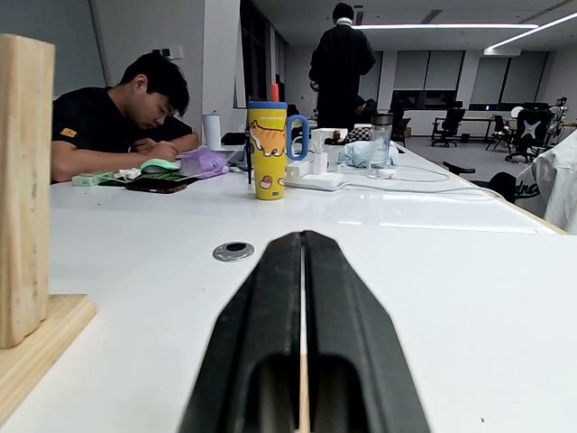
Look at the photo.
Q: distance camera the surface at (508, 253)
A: 38.8 centimeters
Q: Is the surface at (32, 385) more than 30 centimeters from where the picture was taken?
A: No
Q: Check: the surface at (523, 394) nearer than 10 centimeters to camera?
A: No
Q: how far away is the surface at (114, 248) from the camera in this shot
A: 40.3 centimeters
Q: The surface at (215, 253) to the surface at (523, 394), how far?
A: 34.3 centimeters
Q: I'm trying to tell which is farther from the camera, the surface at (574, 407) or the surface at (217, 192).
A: The surface at (217, 192)
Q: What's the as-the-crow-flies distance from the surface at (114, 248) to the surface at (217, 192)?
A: 32.4 centimeters
